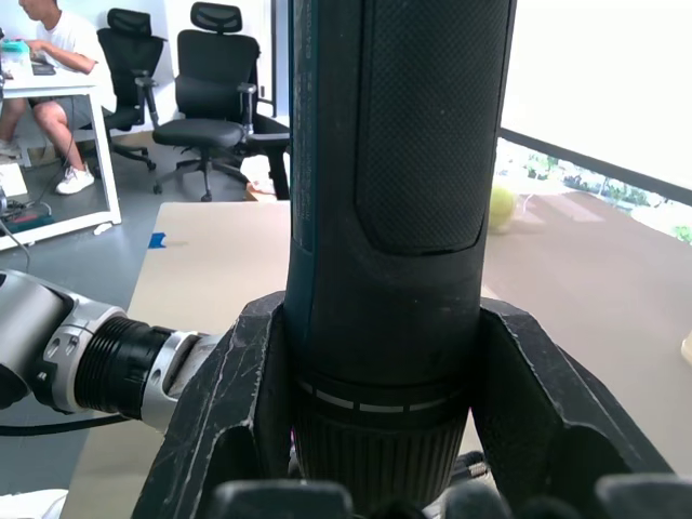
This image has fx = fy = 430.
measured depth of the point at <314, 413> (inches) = 3.2
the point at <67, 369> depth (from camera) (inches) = 9.0
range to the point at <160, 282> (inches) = 17.8
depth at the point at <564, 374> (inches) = 2.5
